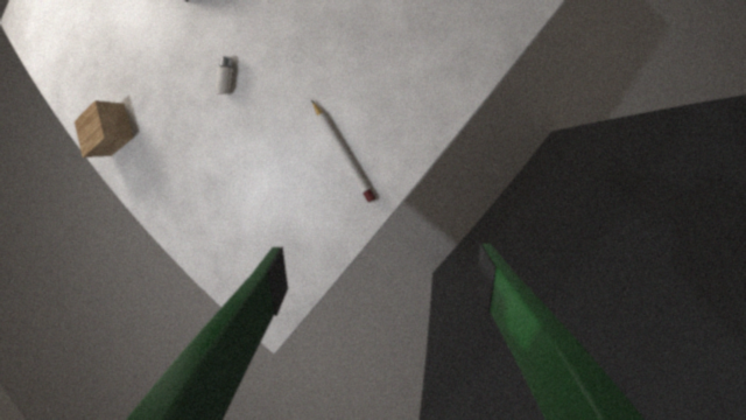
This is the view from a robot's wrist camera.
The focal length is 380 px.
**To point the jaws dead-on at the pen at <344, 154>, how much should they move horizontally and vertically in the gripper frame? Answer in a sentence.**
You'd go 38 mm left and 3 mm up.

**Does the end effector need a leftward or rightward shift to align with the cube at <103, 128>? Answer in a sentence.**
I'm going with left.

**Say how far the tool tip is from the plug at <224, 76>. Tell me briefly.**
Around 347 mm, I'd say.

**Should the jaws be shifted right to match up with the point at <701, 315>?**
Yep

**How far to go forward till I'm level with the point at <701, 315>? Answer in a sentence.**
I'd say 38 mm.

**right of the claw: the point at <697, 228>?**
Yep

